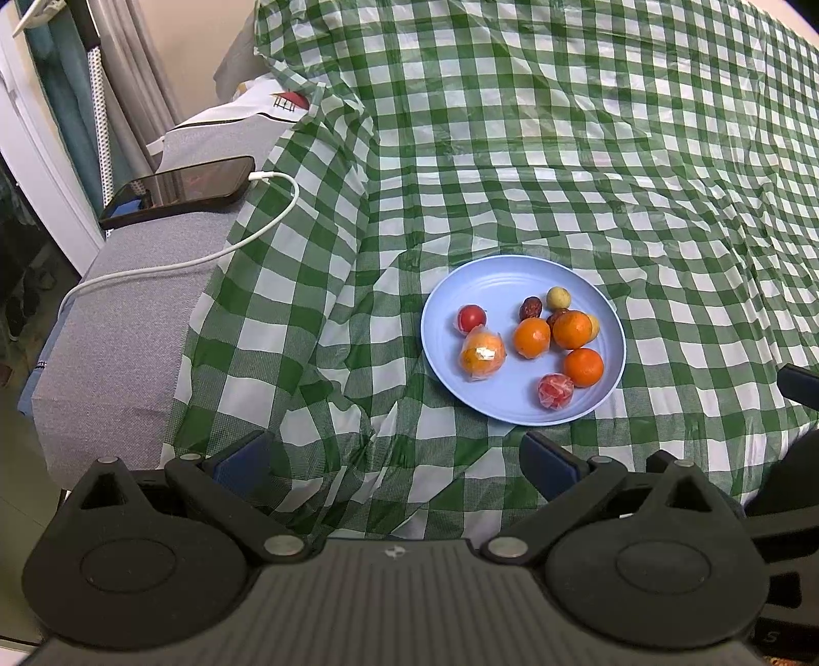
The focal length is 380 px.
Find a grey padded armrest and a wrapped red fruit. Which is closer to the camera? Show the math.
Grey padded armrest: pixel (112, 328), depth ~ 21.2 cm
Wrapped red fruit: pixel (555, 390), depth ~ 29.6 cm
Comparison: 21.2 < 29.6
Closer to the camera: grey padded armrest
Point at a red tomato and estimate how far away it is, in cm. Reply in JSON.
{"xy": [471, 318], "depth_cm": 35.2}
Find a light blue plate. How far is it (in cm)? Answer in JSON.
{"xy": [460, 286], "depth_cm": 39.0}
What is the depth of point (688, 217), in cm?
44.6
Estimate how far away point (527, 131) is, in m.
0.55
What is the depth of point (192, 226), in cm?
27.8
